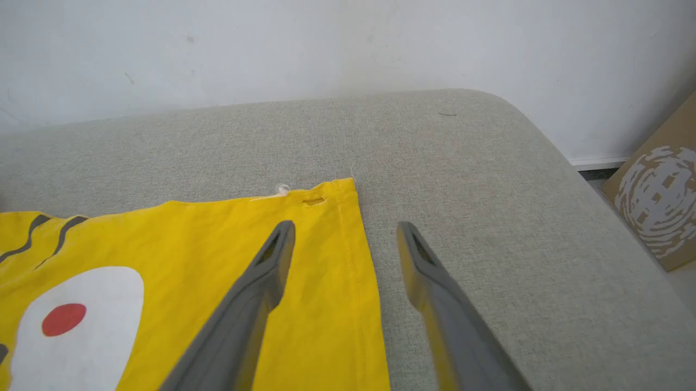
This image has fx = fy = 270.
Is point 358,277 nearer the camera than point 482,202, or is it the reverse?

Point 358,277

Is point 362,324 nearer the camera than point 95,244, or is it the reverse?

Point 362,324

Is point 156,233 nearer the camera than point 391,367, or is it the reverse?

Point 391,367

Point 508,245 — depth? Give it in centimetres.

Around 19.7cm

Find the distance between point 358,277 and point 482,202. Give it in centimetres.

Around 12.5cm

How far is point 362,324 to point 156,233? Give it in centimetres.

Around 16.3cm

